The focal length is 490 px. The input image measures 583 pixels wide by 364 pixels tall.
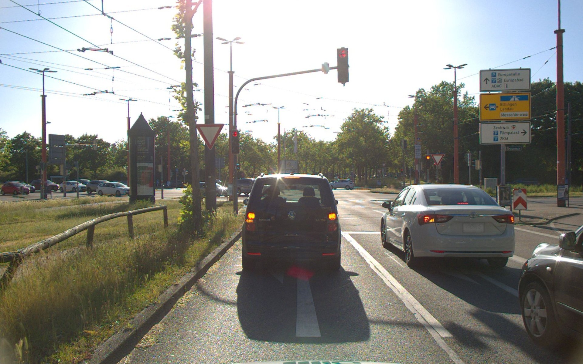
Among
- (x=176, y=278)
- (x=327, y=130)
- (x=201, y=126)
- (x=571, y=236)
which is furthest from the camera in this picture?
(x=327, y=130)

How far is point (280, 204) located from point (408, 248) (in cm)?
261

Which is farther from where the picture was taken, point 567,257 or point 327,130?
point 327,130

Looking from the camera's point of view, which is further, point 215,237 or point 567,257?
point 215,237

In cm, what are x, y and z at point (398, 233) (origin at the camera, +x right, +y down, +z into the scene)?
(212, 109, 1020)

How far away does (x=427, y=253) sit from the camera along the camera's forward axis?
27.5 feet

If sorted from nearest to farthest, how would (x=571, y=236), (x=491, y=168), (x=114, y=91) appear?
(x=571, y=236) → (x=114, y=91) → (x=491, y=168)

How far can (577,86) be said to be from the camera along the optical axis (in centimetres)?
6462

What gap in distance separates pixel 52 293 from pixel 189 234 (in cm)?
581

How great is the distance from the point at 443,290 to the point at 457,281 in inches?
30.1

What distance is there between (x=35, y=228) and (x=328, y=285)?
1049 cm

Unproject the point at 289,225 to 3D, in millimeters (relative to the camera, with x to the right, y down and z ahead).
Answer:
(-117, 720, 7979)

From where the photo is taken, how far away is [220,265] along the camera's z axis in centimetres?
882

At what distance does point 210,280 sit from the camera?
24.7 feet

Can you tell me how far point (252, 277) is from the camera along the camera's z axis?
7.82m

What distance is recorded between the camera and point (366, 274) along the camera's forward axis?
8.09 m

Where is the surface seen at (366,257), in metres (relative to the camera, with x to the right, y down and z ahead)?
(1.43, 1.52, 9.97)

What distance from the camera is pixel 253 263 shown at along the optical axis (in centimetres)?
837

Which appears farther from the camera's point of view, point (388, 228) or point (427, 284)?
point (388, 228)

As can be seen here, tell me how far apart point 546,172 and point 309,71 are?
60.8m

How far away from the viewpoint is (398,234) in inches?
402

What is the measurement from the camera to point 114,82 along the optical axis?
21783 mm

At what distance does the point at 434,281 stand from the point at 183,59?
803 cm
